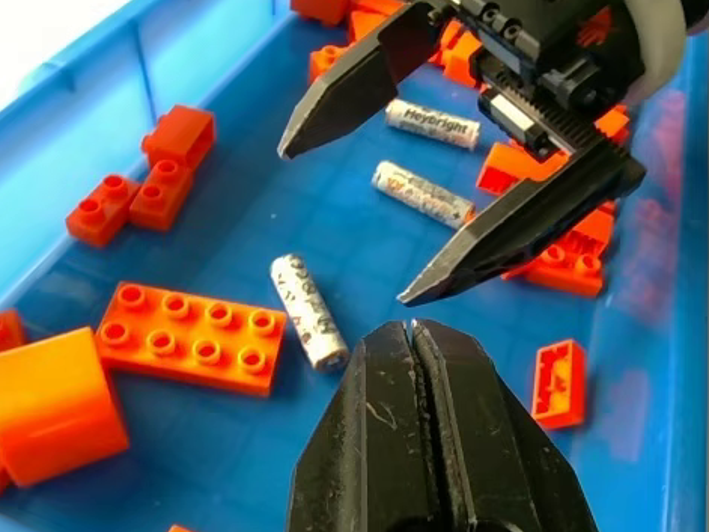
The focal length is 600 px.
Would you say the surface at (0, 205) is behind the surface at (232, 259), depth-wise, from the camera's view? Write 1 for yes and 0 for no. 0
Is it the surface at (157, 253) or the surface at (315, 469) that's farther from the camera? the surface at (157, 253)
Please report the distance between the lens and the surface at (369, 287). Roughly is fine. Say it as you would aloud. twenty-four centimetres
